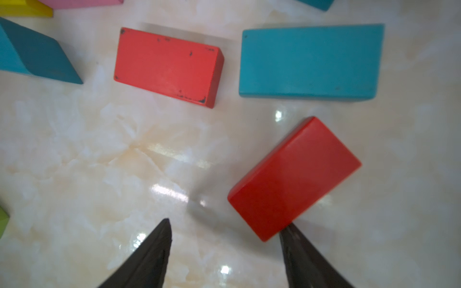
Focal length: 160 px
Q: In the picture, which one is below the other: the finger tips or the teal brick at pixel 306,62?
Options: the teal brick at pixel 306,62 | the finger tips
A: the finger tips
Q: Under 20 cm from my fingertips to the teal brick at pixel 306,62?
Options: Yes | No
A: Yes
